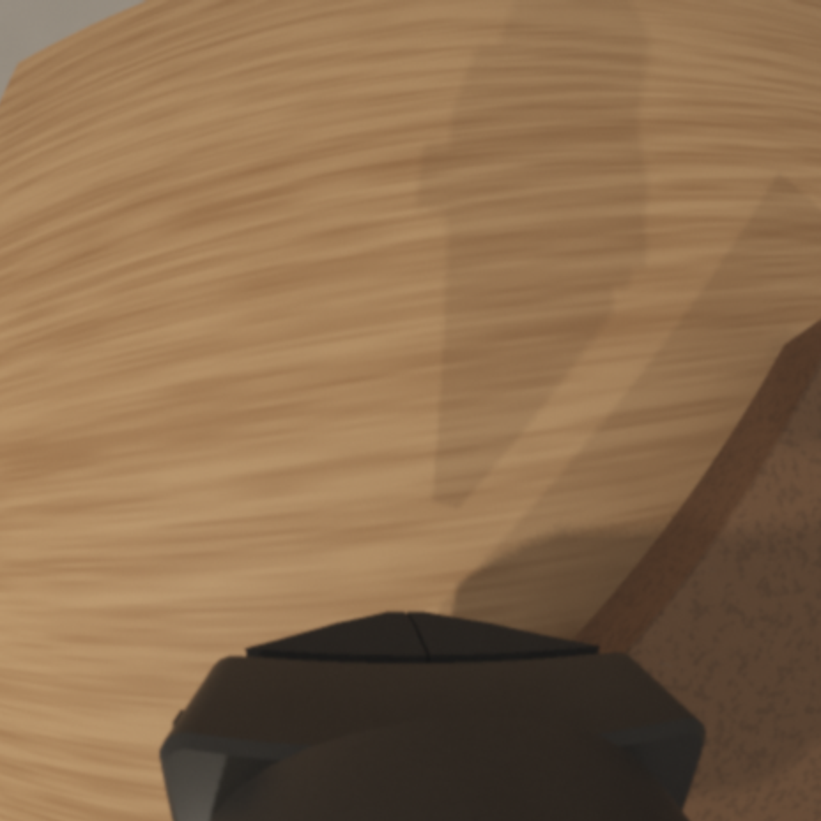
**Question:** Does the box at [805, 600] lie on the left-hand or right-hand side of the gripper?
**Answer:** right

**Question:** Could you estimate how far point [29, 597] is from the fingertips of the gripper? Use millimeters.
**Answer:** 178 millimeters

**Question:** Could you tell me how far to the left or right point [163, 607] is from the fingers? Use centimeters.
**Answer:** 9.3 centimeters to the left

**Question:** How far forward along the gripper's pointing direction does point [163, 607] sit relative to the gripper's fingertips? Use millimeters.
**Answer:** 41 millimeters

